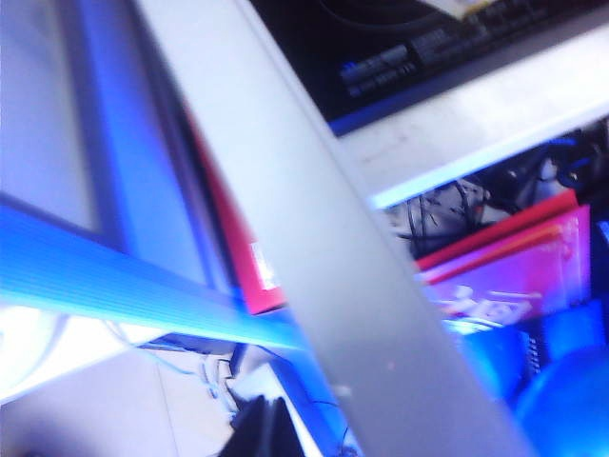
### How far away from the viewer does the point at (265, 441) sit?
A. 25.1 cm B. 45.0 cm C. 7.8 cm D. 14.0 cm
C. 7.8 cm

